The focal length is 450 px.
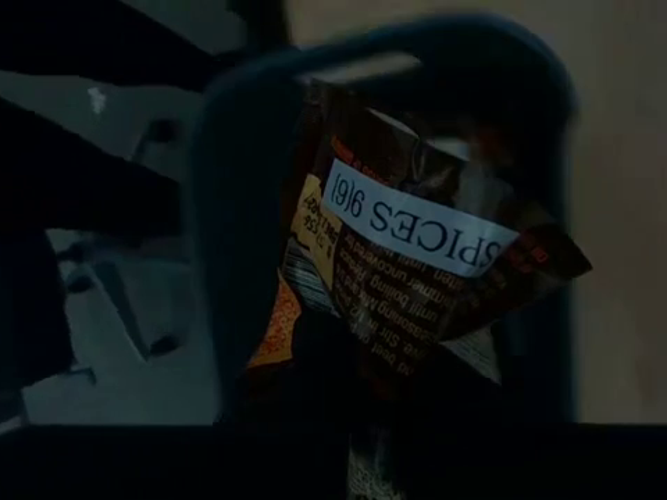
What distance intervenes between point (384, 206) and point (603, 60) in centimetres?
10.1

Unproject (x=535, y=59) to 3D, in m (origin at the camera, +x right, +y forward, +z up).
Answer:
(0.041, 0.092, 0.039)

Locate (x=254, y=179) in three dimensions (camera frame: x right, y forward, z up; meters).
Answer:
(-0.024, 0.137, 0.021)

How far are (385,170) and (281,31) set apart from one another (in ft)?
0.392

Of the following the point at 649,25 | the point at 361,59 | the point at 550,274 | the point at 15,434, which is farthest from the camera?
the point at 649,25

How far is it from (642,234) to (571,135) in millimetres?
36

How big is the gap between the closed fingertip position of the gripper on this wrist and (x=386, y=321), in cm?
2.8

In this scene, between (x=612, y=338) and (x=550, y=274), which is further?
(x=612, y=338)

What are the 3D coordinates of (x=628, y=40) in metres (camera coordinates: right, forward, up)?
(0.085, 0.131, 0.060)

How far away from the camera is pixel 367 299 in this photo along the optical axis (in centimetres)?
8.3

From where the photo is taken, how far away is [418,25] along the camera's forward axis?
0.316ft

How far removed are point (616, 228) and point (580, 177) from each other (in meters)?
0.019

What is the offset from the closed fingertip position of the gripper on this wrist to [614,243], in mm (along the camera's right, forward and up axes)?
(78, 31, 21)

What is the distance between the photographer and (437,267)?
77mm

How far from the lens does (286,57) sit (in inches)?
4.37

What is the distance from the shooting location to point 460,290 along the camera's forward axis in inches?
3.01

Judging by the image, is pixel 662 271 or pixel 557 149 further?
pixel 662 271

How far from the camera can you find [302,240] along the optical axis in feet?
0.309

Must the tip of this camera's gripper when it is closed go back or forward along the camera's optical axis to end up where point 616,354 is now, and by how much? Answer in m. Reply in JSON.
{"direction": "forward", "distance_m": 0.036}

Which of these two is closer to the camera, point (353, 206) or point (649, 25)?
point (353, 206)

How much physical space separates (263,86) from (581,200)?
0.336 ft

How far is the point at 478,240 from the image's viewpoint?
7.4cm

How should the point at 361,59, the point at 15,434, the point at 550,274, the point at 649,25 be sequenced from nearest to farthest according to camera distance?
the point at 15,434, the point at 550,274, the point at 361,59, the point at 649,25

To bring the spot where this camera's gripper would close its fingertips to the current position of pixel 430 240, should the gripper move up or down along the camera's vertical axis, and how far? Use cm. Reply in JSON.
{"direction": "up", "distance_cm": 2.1}

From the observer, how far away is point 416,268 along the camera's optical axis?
0.078m

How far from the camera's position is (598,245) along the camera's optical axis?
0.467 feet
